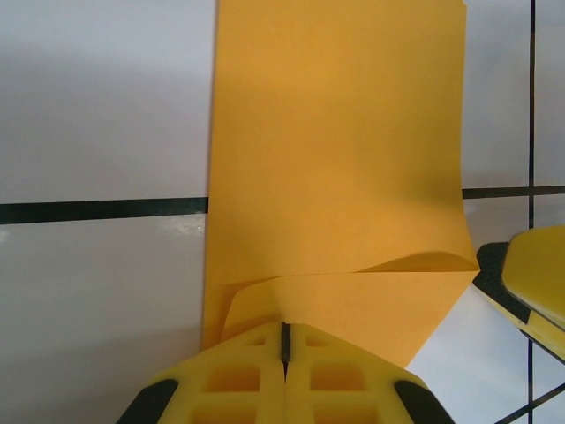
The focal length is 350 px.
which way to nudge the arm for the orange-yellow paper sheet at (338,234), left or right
Right.
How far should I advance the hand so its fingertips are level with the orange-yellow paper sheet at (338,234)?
23 millimeters.
